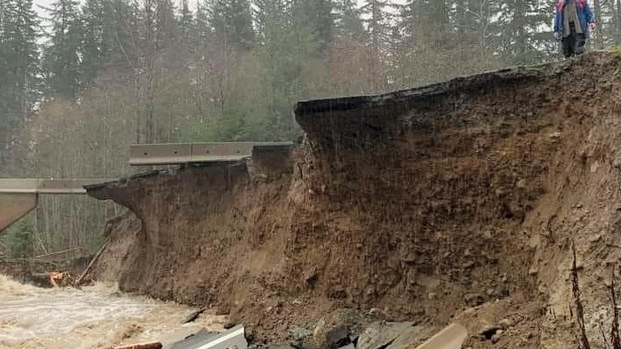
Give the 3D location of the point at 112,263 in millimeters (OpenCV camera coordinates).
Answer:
(-7590, 3410, 19093)

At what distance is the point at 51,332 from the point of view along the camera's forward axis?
10.6m

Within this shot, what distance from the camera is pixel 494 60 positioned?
2226cm

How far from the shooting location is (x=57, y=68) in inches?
1521

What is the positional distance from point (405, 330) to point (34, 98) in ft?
132

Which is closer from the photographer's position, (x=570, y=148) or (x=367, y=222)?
(x=570, y=148)

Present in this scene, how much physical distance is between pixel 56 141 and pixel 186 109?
30.3 feet

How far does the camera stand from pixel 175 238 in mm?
14691

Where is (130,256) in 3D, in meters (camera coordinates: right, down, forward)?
(-6.17, 2.81, 17.13)

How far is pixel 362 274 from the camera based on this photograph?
8.62 m

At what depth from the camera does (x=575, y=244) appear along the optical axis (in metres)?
5.44

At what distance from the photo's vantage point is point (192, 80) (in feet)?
92.0

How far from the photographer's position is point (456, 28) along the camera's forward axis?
2537 cm

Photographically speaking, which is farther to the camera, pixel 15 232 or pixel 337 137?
pixel 15 232

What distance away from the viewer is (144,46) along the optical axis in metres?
26.6

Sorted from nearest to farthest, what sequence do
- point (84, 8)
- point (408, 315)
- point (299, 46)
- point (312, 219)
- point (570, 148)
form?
1. point (570, 148)
2. point (408, 315)
3. point (312, 219)
4. point (299, 46)
5. point (84, 8)

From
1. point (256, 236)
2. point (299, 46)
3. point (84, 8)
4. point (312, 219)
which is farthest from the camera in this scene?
point (84, 8)

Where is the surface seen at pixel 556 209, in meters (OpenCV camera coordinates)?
(2.93, 0.42, 6.41)

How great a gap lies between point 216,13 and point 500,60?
21.9 metres

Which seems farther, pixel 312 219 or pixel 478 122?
pixel 312 219

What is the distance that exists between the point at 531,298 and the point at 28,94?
138ft

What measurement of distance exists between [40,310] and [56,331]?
3065mm

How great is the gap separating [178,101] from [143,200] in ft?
39.1
